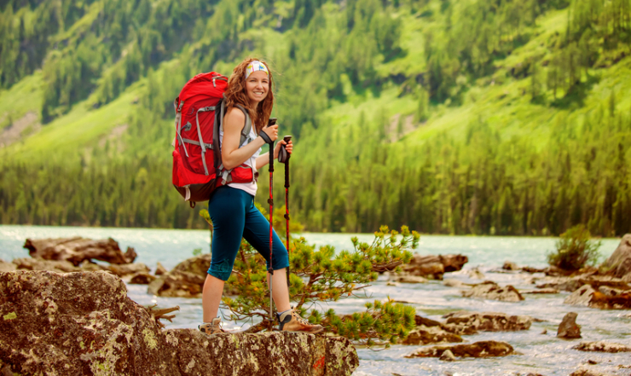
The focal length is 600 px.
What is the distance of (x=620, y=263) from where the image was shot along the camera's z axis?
89.1ft

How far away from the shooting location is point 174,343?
5039 millimetres

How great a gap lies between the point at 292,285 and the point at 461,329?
8346mm

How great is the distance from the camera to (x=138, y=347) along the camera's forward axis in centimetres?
472

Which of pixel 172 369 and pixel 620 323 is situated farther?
pixel 620 323

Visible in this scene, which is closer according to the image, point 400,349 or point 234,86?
point 234,86

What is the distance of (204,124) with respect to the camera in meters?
5.66

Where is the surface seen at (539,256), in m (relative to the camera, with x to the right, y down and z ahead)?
(23.54, 7.18, 63.00)

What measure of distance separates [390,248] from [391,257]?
0.59ft

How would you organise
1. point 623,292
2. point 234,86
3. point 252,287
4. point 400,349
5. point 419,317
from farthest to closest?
point 623,292 → point 419,317 → point 400,349 → point 252,287 → point 234,86

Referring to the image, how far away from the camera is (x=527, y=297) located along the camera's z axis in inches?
935

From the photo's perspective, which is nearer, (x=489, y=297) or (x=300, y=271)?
(x=300, y=271)

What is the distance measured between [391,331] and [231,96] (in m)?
4.79

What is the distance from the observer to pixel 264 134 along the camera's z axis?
19.3 ft

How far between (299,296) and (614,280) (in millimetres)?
20345

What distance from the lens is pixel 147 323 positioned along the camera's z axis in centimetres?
490

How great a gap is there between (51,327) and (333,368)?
2838 millimetres

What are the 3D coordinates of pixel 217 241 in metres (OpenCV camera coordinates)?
(-0.93, 0.51, 5.71)

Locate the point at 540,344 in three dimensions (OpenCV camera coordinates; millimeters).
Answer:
(5167, 3608, 13773)

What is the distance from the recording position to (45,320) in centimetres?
449

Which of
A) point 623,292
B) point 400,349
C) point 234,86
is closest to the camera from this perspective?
point 234,86

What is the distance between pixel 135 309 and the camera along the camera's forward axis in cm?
490

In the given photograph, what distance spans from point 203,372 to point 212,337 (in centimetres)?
32
